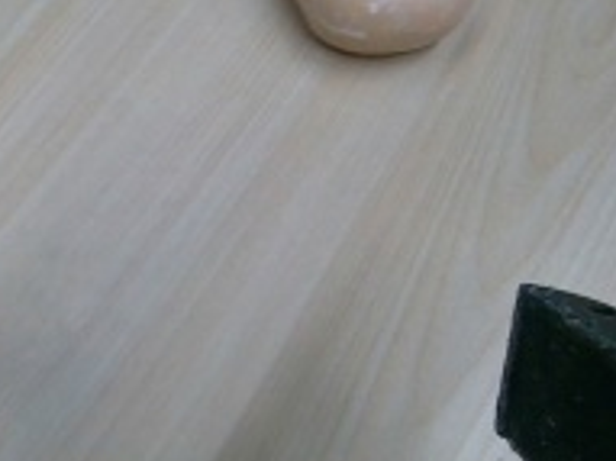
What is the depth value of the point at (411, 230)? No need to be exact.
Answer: 19 cm from the camera.
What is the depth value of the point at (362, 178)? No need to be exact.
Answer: 20 cm from the camera.
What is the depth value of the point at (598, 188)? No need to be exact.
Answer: 21 cm from the camera.
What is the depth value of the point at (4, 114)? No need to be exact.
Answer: 19 cm from the camera.
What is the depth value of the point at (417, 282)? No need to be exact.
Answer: 19 cm from the camera.
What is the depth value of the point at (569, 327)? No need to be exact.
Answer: 9 cm from the camera.
